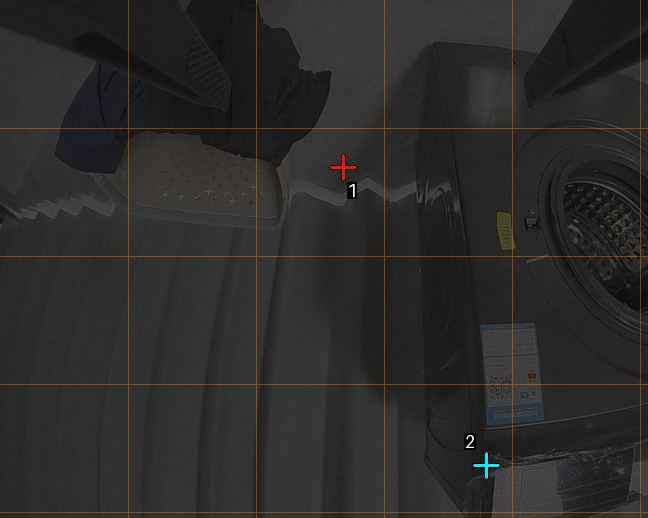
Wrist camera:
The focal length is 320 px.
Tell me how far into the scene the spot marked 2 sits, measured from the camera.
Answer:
It's 0.256 m away.
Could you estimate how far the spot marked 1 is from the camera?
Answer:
That's 1.011 m.
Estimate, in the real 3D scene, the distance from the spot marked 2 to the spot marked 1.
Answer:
That's roughly 0.918 m.
